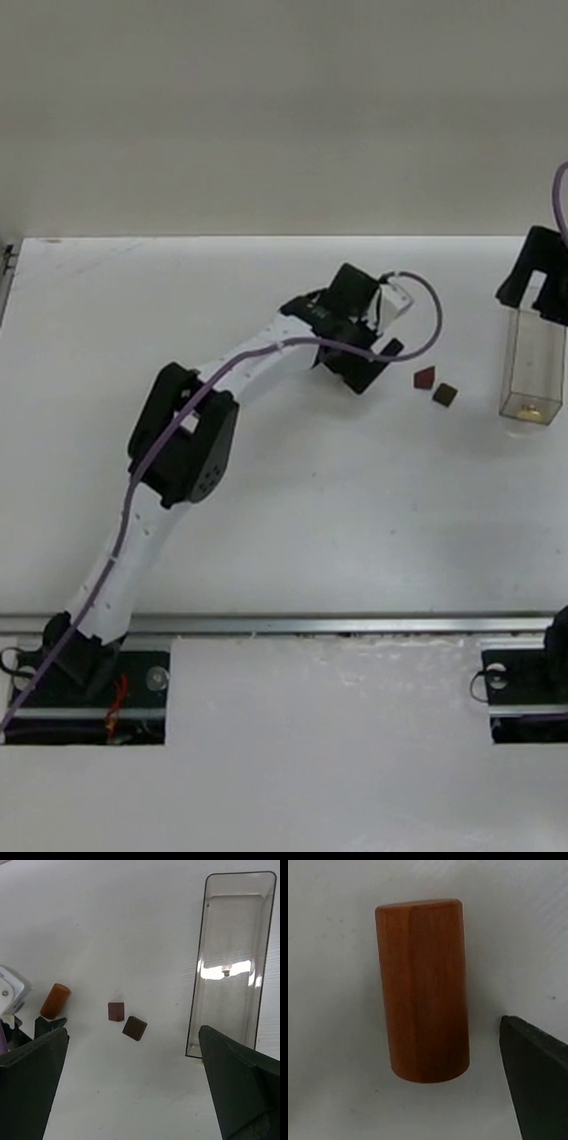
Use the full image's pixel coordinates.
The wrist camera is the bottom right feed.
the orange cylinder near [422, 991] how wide 2.6 cm
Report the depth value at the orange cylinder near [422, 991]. 12.2 cm
